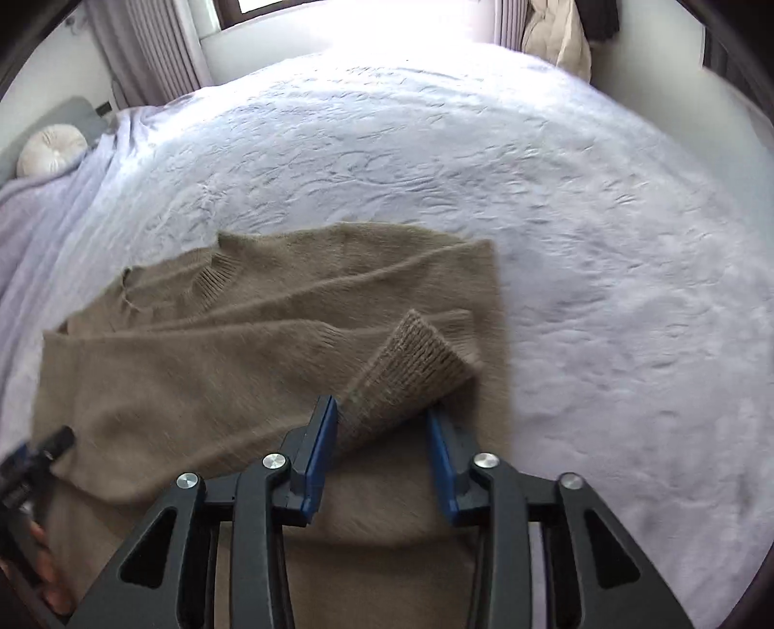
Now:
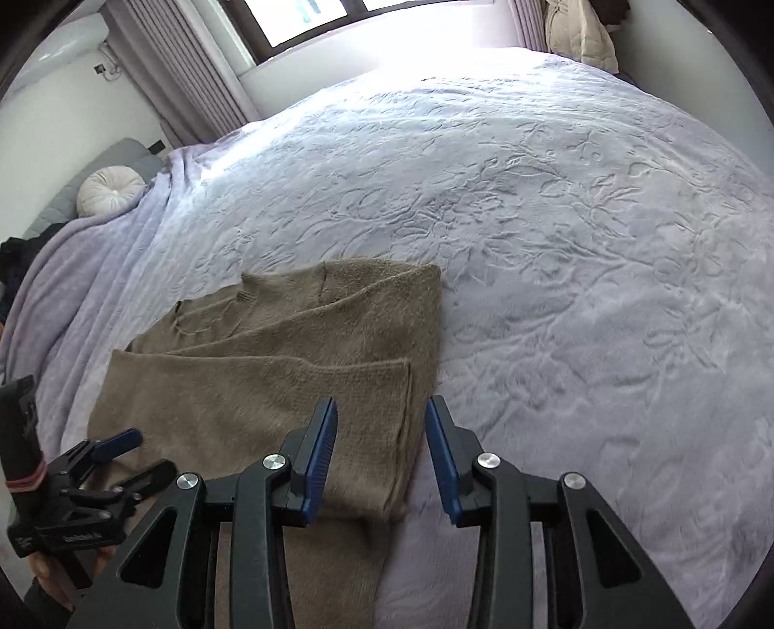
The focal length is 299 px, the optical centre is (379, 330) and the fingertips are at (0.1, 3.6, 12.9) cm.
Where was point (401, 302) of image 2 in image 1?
[466, 276]
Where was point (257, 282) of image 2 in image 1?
[240, 244]
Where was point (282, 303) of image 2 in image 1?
[283, 271]
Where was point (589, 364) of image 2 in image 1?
[635, 348]
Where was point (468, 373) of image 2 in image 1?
[536, 356]
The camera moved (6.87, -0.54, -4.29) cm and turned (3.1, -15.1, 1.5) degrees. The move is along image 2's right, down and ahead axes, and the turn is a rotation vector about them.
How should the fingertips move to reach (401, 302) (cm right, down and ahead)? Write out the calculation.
In image 1: (466, 276)
Lens distortion: small
Without the rotation = (466, 276) rotated by (-3.1, 15.1, -1.5) degrees = (558, 283)
Shift in x = 558 − 401 = 157 px
Pixels from centre = 558 − 379 = 179 px
Depth = (focal length × move right − pixels from centre × move ahead) / shift = (299 × 6.87 − 179 × (-4.29)) / 157 = (2054.13 − (-767.91)) / 157 = 2822.04 / 157 = 18.0 cm
Right of the camera = (x − centre x) × depth / focal length = (401 − 379) × 18.0 / 299 = 1.3 cm
Down from the camera = (y − centre y) × depth / focal length = (302 − 330) × 18.0 / 299 = -1.7 cm
From the fingertips = (right, down, depth) − fingertips = (1.3, -1.7, 18.0) − (0.1, 3.6, 12.9) = (1.2, -5.3, 5.1) cm
Between the fingers? no
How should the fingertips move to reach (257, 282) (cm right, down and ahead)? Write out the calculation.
In image 1: (240, 244)
Lens distortion: noticeable, but triangulation still works here
Without the rotation = (240, 244) rotated by (-3.1, 15.1, -1.5) degrees = (327, 270)
Shift in x = 327 − 257 = 70 px
Pixels from centre = 327 − 379 = -52 px
Depth = (focal length × move right − pixels from centre × move ahead) / shift = (299 × 6.87 − (-52) × (-4.29)) / 70 = (2054.13 − 223.08) / 70 = 1831.05 / 70 = 26.2 cm
Right of the camera ≈ -11.5 cm
Down from the camera ≈ -4.5 cm
From the fingertips = (right, down, depth) − fingertips = (-11.5, -4.5, 26.2) − (0.1, 3.6, 12.9) = (-11.6, -8.1, 13.3) cm
Between the fingers? no
